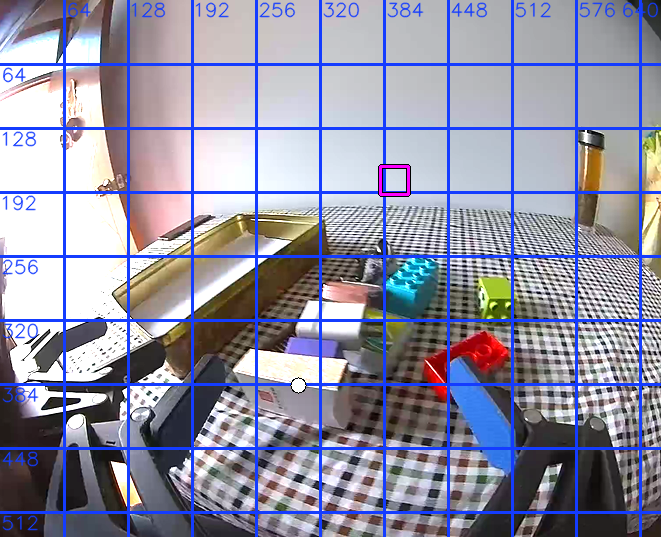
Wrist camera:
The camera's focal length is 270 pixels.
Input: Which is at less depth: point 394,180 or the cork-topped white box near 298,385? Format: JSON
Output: {"estimate": "cork-topped white box near 298,385"}
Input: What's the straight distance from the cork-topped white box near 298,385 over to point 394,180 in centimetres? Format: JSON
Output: {"estimate_cm": 50.9}
